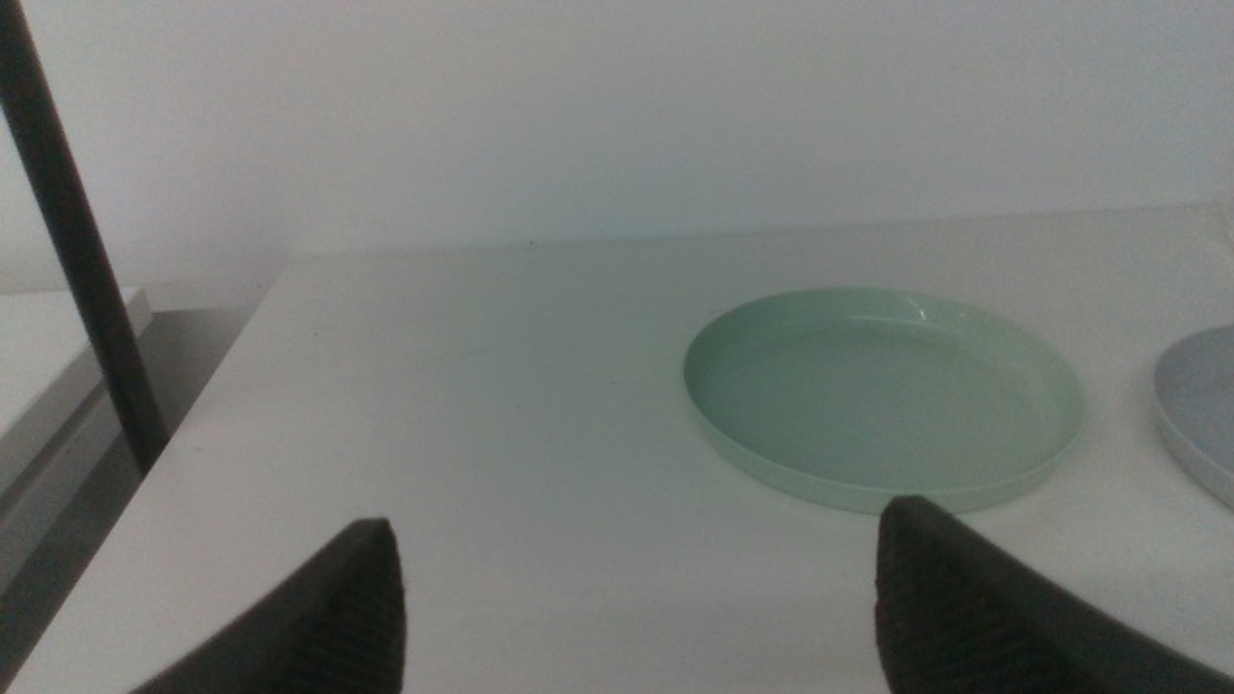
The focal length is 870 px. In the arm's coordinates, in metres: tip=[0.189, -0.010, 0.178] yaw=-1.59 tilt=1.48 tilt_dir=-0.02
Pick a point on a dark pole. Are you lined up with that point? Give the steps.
Dark pole: pixel (31, 116)
Where the gripper would land, going straight down: below the image
Offset right in the image ≈ -0.232 m
Offset up in the image ≈ 0.261 m
Image right, in the arm's axes = (cos(yaw), sin(yaw)) = (cos(-1.59), sin(-1.59)) = (-0.019, -1.000)
Image up, in the arm's axes = (-sin(yaw), cos(yaw)) = (1.000, -0.019)
Move = offset right * image right + offset up * image up = -0.232 * (-0.019, -1.000) + 0.261 * (1.000, -0.019) = (0.265, 0.227) m
New position = tip + move = (0.189, -0.010) + (0.265, 0.227) = (0.454, 0.217) m
Distance to move = sqrt(0.265^2 + 0.227^2) = 0.349 m
Lined up (within 0.02 m)? 0.349 >= 0.02, so no
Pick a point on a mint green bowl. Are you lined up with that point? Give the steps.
Mint green bowl: pixel (876, 394)
Where the gripper would land, going straight down: below the image
Offset right in the image ≈ 0.125 m
Offset up in the image ≈ 0.282 m
Image right, in the arm's axes = (cos(yaw), sin(yaw)) = (cos(-1.59), sin(-1.59)) = (-0.019, -1.000)
Image up, in the arm's axes = (-sin(yaw), cos(yaw)) = (1.000, -0.019)
Move = offset right * image right + offset up * image up = 0.125 * (-0.019, -1.000) + 0.282 * (1.000, -0.019) = (0.280, -0.130) m
New position = tip + move = (0.189, -0.010) + (0.280, -0.130) = (0.469, -0.140) m
Distance to move = sqrt(0.280^2 + (-0.130)^2) = 0.309 m
Lined up (within 0.02 m)? 0.309 >= 0.02, so no
